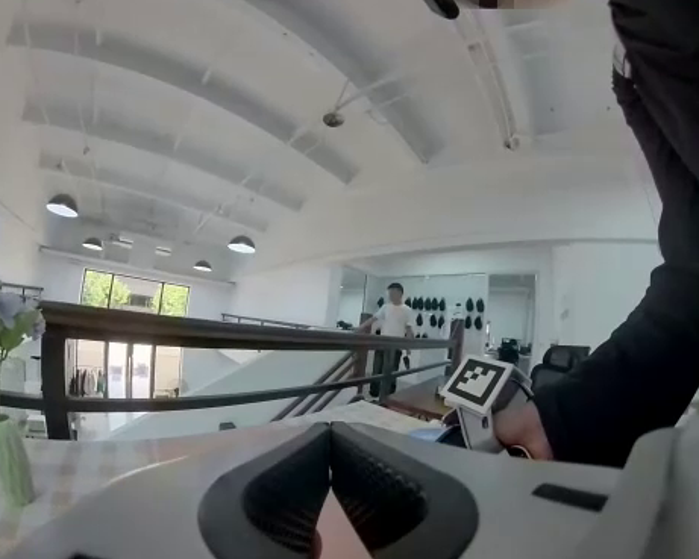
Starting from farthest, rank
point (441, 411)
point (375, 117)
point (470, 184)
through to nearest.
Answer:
1. point (470, 184)
2. point (375, 117)
3. point (441, 411)

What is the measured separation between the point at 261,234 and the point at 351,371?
4579 millimetres

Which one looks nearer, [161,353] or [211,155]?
[211,155]

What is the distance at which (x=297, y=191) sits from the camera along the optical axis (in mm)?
4717

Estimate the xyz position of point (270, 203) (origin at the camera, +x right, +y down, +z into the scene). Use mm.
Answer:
(-1746, -1753, 4980)

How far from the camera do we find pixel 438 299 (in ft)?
15.63

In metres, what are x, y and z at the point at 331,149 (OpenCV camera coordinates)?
(-0.259, -2.100, 3.509)

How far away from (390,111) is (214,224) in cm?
492.5

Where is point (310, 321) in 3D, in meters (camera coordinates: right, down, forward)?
(-0.791, 0.848, 4.506)

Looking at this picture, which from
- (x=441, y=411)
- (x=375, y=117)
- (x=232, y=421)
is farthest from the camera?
(x=375, y=117)

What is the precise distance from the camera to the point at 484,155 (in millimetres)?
2790

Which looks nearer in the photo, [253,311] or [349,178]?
[349,178]

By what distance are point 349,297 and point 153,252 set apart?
17.636 ft

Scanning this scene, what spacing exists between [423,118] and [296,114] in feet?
5.47

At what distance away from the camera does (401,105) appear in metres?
2.52

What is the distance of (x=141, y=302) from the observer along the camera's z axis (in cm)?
508.0

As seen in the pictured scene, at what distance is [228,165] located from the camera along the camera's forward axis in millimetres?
3794

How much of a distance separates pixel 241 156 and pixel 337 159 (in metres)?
1.65

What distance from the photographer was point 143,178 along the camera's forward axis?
11.582 feet

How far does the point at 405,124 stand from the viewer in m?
2.83

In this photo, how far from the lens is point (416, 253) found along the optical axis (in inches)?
130.62

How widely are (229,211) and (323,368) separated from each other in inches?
174.44

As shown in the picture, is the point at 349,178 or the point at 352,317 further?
the point at 352,317
